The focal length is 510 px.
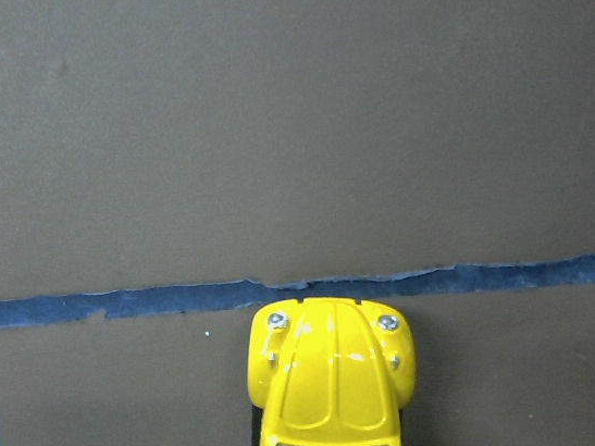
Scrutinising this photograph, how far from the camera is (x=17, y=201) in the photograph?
6.66 inches

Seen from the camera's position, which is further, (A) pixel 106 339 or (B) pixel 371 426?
(A) pixel 106 339

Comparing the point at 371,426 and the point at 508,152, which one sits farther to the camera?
the point at 508,152

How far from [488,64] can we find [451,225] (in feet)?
0.177

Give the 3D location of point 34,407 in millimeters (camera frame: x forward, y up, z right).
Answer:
(171, -63, -90)

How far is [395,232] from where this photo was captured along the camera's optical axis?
167 mm

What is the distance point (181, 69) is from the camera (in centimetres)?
16.7

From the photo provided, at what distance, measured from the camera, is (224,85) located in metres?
0.167

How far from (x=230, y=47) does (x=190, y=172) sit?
0.142 feet

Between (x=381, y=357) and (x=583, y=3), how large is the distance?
13.1cm

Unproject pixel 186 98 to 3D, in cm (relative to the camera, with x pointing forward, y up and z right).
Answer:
(16.7, 4.1, -3.7)

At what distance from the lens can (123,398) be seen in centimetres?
17.0

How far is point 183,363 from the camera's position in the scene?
0.170m

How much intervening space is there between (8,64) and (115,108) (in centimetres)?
3.9

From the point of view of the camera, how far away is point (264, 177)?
16.8 cm

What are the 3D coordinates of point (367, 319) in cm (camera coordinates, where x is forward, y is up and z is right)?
(14.6, -2.8, 2.0)

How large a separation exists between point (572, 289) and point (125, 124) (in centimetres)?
15.7

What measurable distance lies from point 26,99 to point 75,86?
0.68 inches

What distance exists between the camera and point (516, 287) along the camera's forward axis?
0.167 metres

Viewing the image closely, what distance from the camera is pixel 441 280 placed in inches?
6.60

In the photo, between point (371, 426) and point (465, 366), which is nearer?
point (371, 426)
